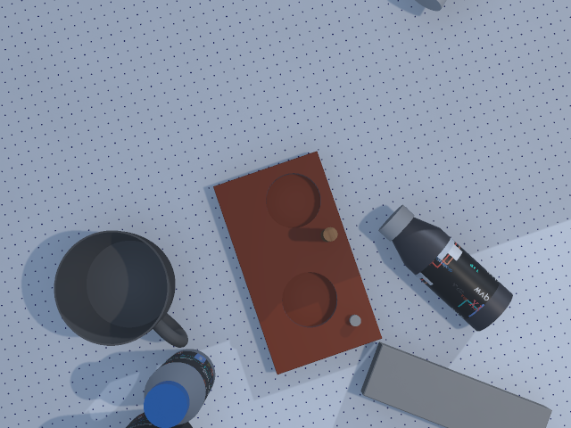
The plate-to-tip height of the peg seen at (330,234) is 47 millimeters.
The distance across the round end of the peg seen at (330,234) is 11 millimeters.
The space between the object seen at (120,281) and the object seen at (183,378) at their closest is 7 millimeters.
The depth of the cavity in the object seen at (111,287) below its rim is 67 millimeters.
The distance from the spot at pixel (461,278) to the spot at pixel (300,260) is 133 millimeters.
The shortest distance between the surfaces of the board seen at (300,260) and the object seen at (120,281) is 54 millimeters.
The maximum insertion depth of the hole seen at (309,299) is 11 millimeters.
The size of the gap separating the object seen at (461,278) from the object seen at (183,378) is 179 millimeters.
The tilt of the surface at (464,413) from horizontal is 0 deg.
